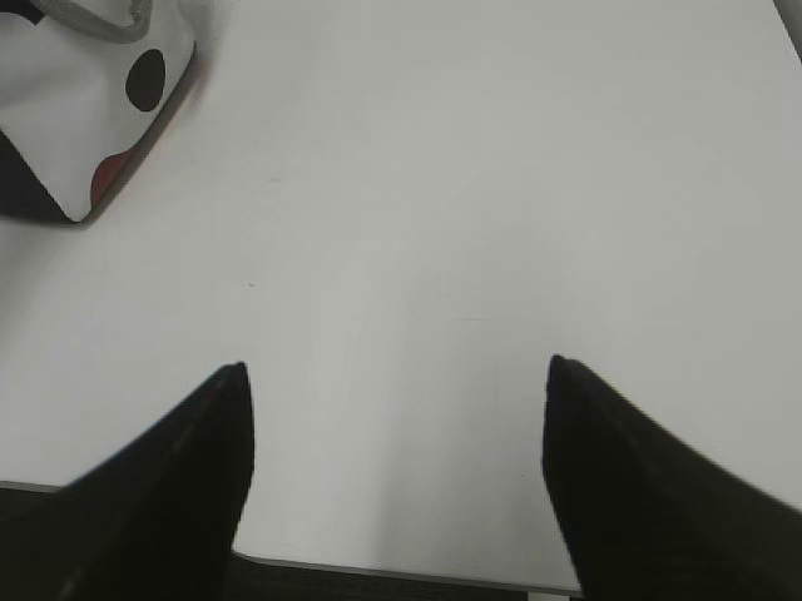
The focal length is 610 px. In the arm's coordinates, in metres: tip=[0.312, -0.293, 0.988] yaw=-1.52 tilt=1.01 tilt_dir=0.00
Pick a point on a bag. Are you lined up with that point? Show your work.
Bag: at (88, 82)
Where the gripper would land if lowered vertically: (356, 574)
Offset right in the image: about -0.186 m
Offset up in the image: about 0.293 m
Image right, in the arm's axes = (cos(yaw), sin(yaw)) = (cos(-1.52), sin(-1.52)) = (0.051, -0.999)
Image up, in the arm's axes = (-sin(yaw), cos(yaw)) = (0.999, 0.051)
Move = offset right * image right + offset up * image up = -0.186 * (0.051, -0.999) + 0.293 * (0.999, 0.051) = (0.283, 0.201) m
New position = tip + move = (0.312, -0.293) + (0.283, 0.201) = (0.595, -0.092) m
Distance to move = sqrt(0.283^2 + 0.201^2) = 0.347 m
Lined up (within 0.02 m)? 0.347 >= 0.02, so no
